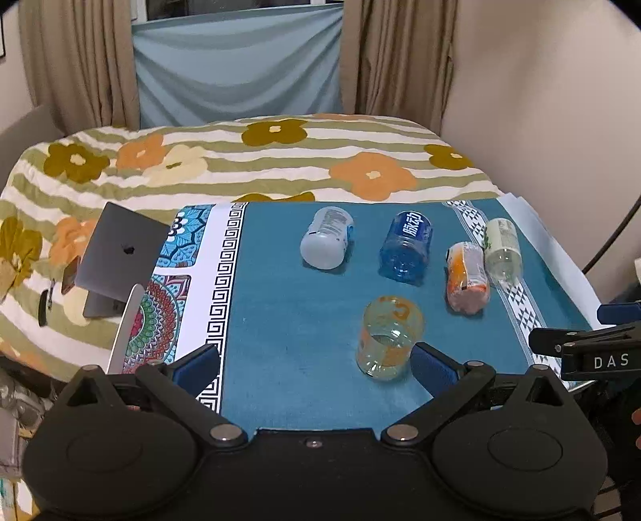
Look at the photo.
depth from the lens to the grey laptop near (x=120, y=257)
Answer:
Approximately 0.59m
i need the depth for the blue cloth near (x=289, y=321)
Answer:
Approximately 0.36m
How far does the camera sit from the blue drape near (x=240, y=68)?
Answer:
Approximately 1.23m
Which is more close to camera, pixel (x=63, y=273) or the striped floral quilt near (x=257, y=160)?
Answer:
Pixel (x=63, y=273)
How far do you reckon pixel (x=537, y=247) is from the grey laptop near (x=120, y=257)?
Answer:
Approximately 0.88m
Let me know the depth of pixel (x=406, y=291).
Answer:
Approximately 0.39m
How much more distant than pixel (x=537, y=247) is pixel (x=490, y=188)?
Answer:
Approximately 0.39m
